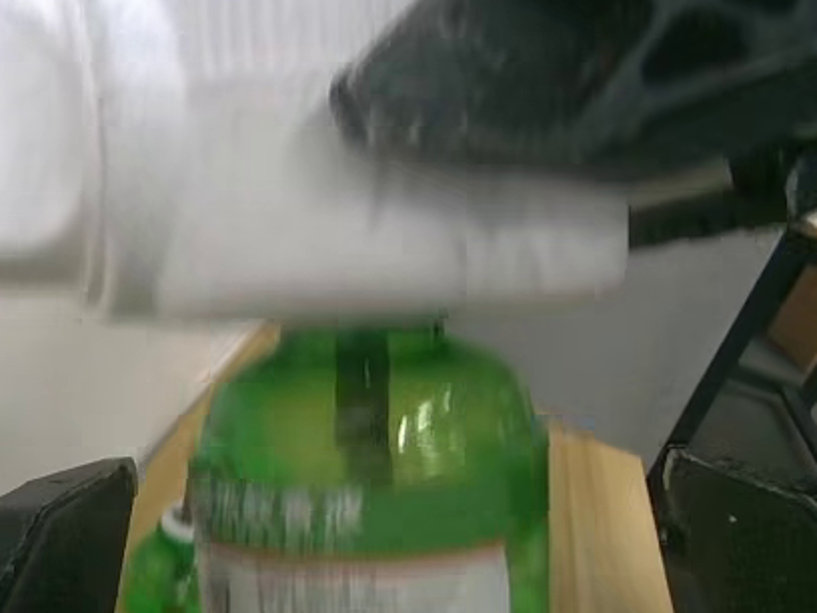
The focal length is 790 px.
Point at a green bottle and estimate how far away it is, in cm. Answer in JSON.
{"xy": [381, 555], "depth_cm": 9.0}
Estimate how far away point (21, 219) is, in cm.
6.9
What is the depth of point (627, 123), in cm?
6.6
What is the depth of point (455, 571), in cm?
9.3
